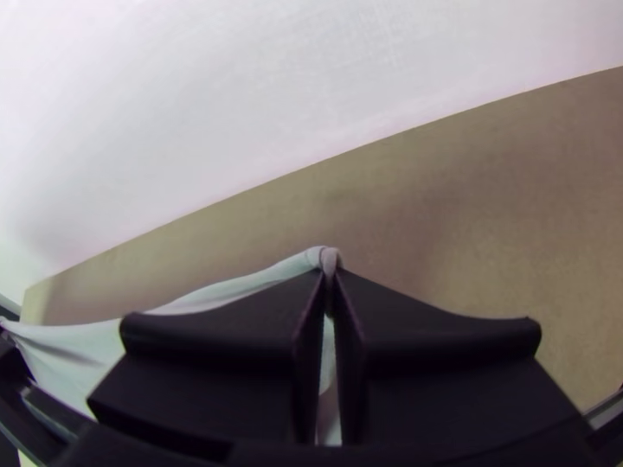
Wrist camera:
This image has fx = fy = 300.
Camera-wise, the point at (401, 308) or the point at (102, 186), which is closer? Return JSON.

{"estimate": "point at (401, 308)"}

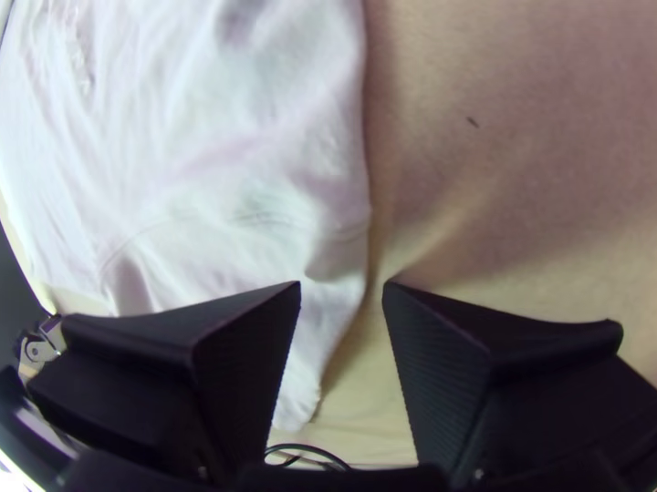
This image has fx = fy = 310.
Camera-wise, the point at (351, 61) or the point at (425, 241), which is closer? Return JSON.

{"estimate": "point at (351, 61)"}

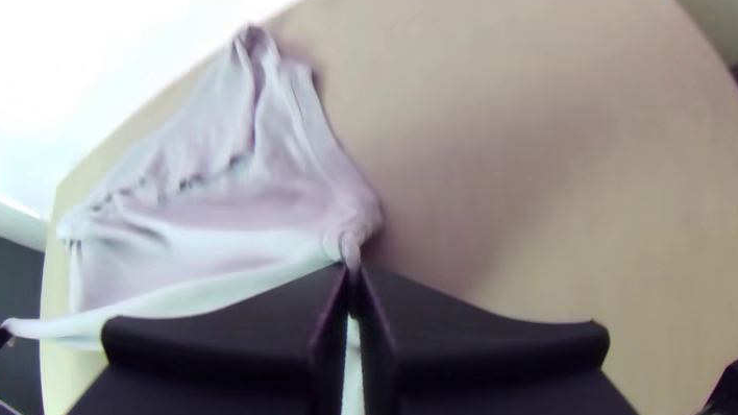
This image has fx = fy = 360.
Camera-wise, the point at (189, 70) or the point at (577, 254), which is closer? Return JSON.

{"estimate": "point at (577, 254)"}

